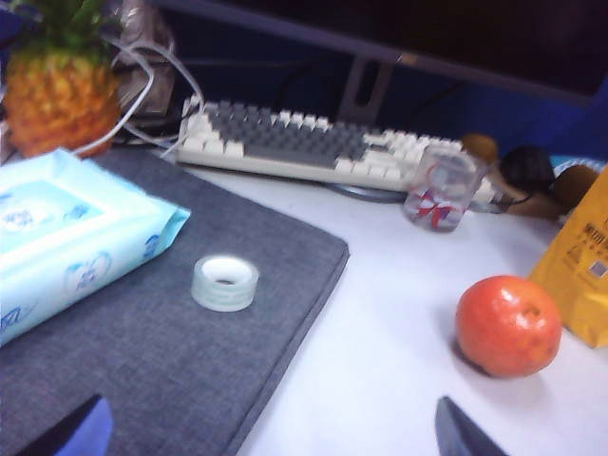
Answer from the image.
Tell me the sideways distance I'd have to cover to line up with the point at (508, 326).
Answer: I'd say 5.9 in to the right.
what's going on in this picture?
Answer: it's a desk with a keyboard under a monitor, a pineapple, a pack of wipes, a roll of tape on a dark mat, a clear cup, a round red fruit or vegetable and a yellow package.
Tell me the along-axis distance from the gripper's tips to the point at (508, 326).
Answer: About 7.0 in along the axis.
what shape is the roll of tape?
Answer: it's a short ring with a hole through the middle.
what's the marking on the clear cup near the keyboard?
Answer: it has a red and blue design on it.
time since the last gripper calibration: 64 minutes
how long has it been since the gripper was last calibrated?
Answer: it's been 64 minutes.
